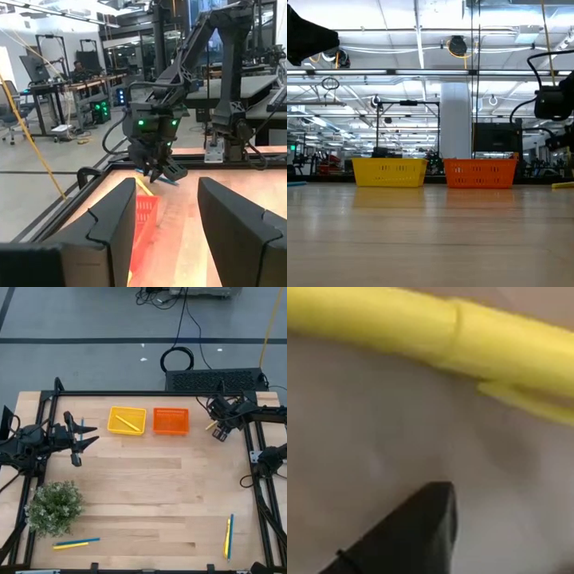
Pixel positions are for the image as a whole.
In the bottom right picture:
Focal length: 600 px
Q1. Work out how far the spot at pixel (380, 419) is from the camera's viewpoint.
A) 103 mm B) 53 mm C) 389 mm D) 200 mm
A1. A

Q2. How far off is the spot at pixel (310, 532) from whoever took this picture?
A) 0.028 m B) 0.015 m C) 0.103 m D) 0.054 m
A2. C

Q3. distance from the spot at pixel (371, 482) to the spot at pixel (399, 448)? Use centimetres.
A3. 0.8 cm

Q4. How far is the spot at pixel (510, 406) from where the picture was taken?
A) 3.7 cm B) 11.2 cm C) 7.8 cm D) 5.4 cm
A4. B

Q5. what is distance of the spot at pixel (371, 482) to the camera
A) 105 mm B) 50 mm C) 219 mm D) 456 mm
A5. A

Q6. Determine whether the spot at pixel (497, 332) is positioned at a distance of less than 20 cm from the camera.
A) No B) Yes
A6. B

